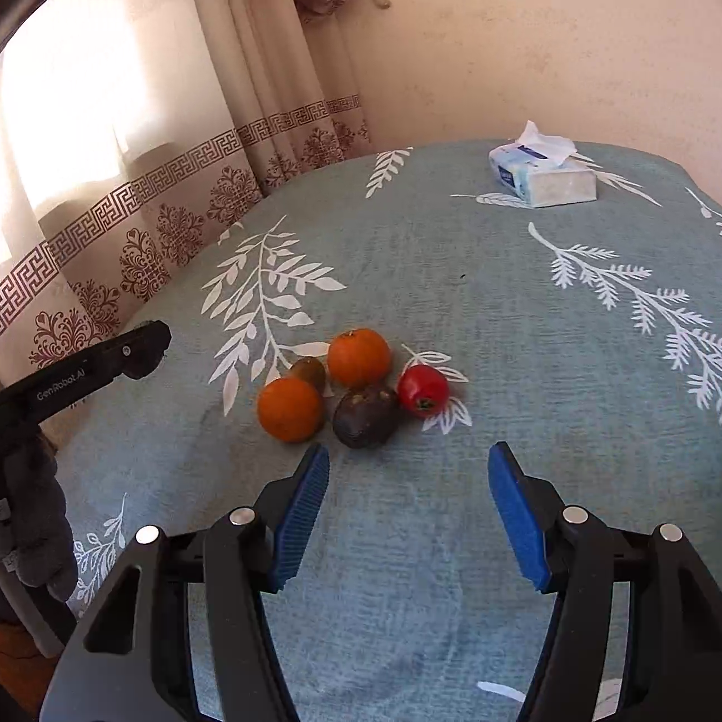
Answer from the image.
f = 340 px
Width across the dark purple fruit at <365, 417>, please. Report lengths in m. The dark purple fruit at <365, 417>: about 0.038 m.
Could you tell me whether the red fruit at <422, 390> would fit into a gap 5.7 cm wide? Yep
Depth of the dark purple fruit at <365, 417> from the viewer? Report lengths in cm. Looks like 17.1 cm.
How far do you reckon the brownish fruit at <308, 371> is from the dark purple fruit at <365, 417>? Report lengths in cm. roughly 6.3 cm
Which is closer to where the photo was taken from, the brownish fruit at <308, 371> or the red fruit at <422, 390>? The closer one is the red fruit.
